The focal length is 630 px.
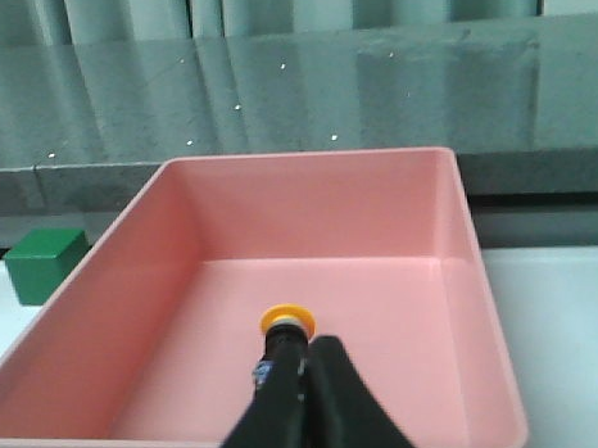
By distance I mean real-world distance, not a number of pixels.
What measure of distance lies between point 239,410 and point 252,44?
2.548 ft

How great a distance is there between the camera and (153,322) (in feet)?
1.56

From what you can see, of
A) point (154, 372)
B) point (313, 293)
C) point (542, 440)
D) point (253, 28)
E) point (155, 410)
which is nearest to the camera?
point (542, 440)

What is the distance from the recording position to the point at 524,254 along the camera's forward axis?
551mm

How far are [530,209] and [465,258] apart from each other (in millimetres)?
187

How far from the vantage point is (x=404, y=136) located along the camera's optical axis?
576 millimetres

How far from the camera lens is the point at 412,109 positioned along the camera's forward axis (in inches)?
25.59

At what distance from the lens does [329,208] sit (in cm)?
54.1

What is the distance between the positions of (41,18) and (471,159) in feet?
3.11

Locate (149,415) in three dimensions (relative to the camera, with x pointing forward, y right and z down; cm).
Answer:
(40.6, -9.5, 12.2)

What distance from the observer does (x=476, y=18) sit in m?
1.12

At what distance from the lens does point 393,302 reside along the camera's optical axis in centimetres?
49.5

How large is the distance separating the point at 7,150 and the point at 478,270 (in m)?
0.48

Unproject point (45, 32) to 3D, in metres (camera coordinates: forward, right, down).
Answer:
(1.181, -0.470, -0.355)

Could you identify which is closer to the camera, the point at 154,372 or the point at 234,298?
the point at 154,372

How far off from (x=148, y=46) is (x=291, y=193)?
678mm

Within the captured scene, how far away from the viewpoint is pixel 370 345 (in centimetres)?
44.8

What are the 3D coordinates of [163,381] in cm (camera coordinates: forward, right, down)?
(43.3, -9.2, 10.7)

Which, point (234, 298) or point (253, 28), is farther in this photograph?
point (253, 28)

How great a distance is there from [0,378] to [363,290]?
0.29 metres

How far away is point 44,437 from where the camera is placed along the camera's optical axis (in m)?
0.33

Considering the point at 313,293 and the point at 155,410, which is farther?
the point at 313,293

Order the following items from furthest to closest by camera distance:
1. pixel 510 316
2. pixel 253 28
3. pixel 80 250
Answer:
pixel 253 28, pixel 80 250, pixel 510 316
